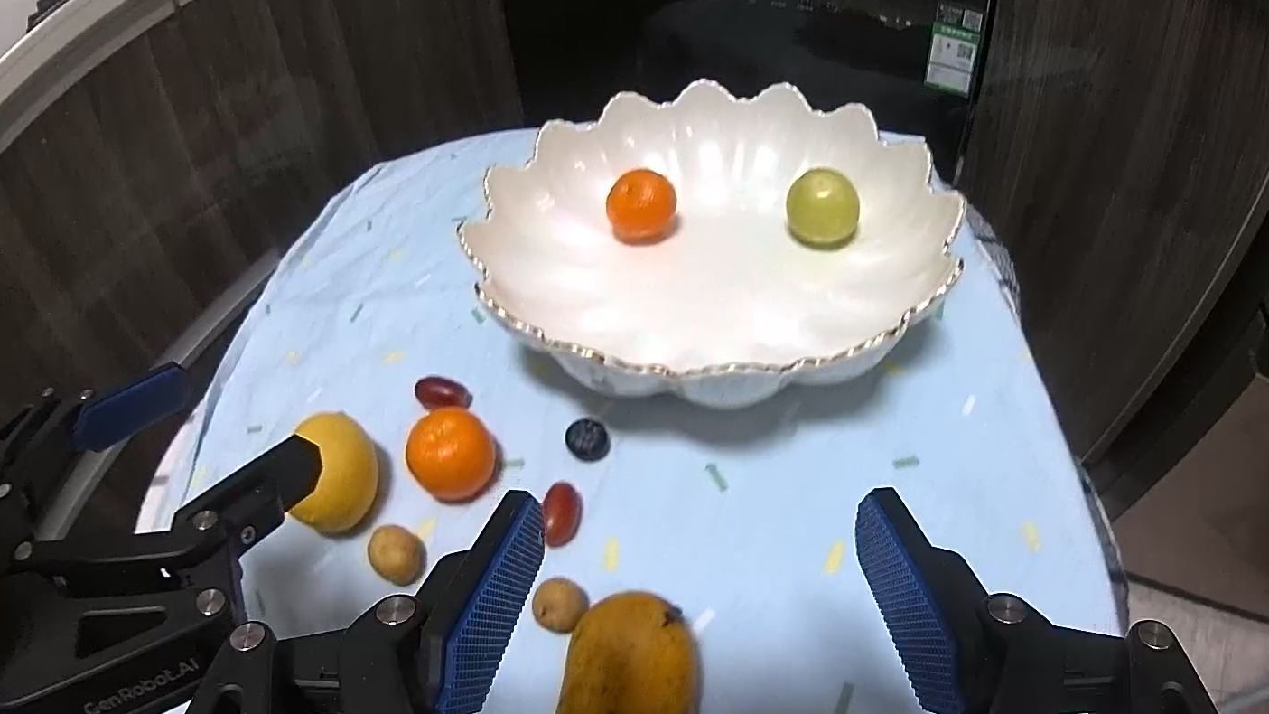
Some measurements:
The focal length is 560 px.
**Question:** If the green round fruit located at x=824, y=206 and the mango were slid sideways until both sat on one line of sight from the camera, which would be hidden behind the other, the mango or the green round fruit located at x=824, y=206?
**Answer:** the green round fruit

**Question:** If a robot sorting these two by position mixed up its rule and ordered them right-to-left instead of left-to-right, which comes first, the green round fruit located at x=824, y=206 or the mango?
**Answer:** the green round fruit

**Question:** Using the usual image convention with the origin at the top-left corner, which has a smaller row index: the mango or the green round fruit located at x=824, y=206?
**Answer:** the green round fruit

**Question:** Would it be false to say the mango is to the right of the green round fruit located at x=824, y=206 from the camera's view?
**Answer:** yes

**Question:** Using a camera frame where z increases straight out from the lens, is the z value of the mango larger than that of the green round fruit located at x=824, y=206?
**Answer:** no

